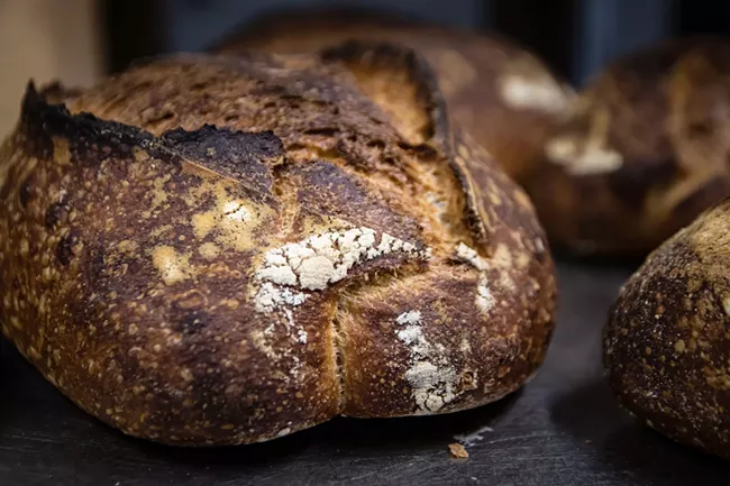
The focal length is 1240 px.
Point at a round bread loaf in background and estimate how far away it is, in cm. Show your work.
Location: (458, 63)
Edge pixels: (256, 19), (563, 117)
Apparent size = √((563 − 256)² + (117 − 19)²) = 322 px
Actual size ≈ 18.0 cm
Distance from the camera = focal length × actual size / apparent size = 1240 × 18.0 / 322 = 69.3 cm
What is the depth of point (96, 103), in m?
0.457
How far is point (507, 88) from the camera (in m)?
0.695
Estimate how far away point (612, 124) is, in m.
0.624
